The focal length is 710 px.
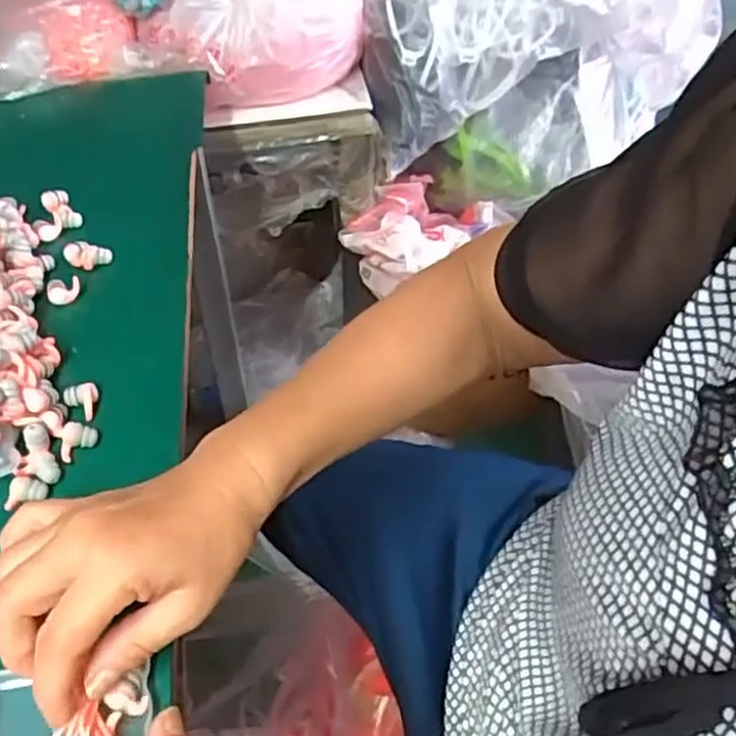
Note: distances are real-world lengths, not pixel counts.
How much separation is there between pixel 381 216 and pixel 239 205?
0.175 m

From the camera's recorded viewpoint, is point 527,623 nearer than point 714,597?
No

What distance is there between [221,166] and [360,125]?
0.540 ft

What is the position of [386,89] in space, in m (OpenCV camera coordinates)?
(0.018, -0.329, 0.859)

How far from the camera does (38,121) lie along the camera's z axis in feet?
2.262

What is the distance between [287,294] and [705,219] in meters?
1.048

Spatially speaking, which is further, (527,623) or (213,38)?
(213,38)

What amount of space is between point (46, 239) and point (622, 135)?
31.24 inches

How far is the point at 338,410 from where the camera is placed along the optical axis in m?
0.355

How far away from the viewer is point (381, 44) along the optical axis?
784 mm

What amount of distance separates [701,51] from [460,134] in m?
0.427

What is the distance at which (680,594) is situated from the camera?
26.7 centimetres

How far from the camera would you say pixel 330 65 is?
2.572 feet

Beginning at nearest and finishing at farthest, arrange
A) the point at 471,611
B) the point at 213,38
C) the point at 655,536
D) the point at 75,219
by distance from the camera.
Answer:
1. the point at 655,536
2. the point at 471,611
3. the point at 75,219
4. the point at 213,38

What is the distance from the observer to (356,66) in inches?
31.97

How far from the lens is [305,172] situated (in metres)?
0.848

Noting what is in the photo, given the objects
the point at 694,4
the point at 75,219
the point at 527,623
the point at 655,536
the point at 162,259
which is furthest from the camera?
the point at 694,4

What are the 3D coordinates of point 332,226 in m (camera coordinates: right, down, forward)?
(-0.083, -0.306, 1.550)

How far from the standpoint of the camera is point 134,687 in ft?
0.970

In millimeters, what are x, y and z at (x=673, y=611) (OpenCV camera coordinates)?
(109, 89, 269)

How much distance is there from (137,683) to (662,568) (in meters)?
0.223

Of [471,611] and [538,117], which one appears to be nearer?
[471,611]

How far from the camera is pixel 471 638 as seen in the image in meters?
0.425
